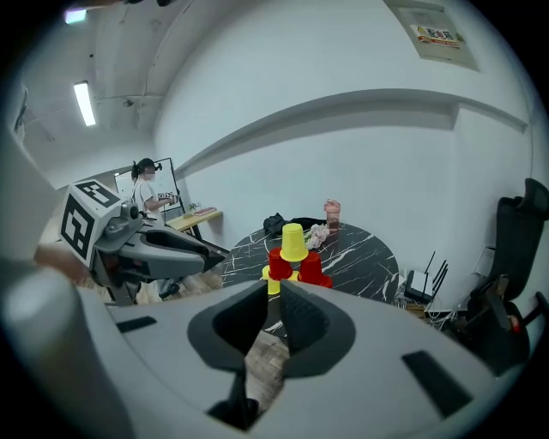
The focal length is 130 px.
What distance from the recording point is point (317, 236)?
1.976 ft

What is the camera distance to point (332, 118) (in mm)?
656

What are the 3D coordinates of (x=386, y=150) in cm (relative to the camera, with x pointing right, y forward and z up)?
(64.5, 55.3, 38.4)

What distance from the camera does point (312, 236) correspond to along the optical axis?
0.602 metres

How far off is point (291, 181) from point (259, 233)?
18.27 inches

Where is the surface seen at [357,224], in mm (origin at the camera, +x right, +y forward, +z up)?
(566, 790, -48)

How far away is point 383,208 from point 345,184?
29.1 cm

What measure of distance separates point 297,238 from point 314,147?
2.452 feet

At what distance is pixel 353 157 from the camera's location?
675 mm

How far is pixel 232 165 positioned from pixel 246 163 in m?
0.222

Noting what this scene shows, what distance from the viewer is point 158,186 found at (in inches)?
71.21

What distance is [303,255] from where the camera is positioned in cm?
30.6

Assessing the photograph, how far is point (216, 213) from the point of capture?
5.284ft

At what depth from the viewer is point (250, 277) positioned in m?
0.474

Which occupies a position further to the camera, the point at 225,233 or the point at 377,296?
the point at 225,233

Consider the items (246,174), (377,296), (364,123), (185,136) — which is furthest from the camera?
(185,136)

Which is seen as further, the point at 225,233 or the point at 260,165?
the point at 225,233

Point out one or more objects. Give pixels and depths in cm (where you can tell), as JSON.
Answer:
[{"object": "person", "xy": [145, 185]}, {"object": "pink tumbler", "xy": [332, 213], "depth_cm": 70.3}]
